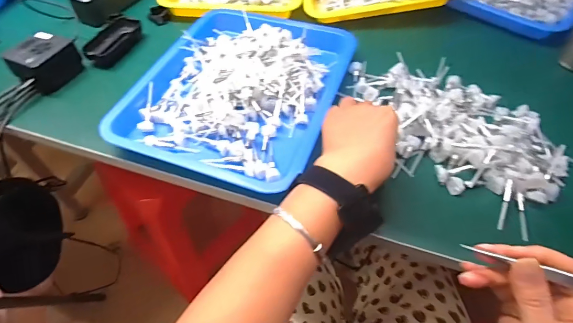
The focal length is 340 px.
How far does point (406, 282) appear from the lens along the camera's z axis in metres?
0.564

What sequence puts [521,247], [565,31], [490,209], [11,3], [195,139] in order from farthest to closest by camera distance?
[11,3], [565,31], [195,139], [490,209], [521,247]

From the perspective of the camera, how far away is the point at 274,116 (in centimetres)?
44.1

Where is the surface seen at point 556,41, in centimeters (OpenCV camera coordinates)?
(41.3, -18.4, 55.7)

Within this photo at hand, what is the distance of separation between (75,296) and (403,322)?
36.46 inches

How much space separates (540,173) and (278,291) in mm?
313

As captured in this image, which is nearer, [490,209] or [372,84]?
[490,209]

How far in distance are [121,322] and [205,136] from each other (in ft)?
2.987

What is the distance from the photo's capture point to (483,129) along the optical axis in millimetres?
421

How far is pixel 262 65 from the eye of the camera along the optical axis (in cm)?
47.2

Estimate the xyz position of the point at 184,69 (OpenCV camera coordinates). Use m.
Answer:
(-0.158, -0.140, 0.510)

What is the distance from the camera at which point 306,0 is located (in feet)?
2.004

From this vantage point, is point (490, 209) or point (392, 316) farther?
point (392, 316)

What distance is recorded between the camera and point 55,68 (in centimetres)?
48.7

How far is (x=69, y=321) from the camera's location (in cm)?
94.0

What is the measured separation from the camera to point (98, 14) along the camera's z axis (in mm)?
620

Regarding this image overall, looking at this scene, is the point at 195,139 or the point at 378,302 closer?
the point at 195,139

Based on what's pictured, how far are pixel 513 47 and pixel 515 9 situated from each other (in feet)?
0.202

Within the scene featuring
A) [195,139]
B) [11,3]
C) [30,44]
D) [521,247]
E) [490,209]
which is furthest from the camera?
[11,3]

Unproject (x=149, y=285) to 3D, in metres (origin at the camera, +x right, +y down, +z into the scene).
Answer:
(-0.449, 0.405, 1.049)

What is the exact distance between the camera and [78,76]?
20.70 inches

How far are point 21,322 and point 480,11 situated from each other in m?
1.171

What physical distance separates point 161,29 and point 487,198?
0.580 m
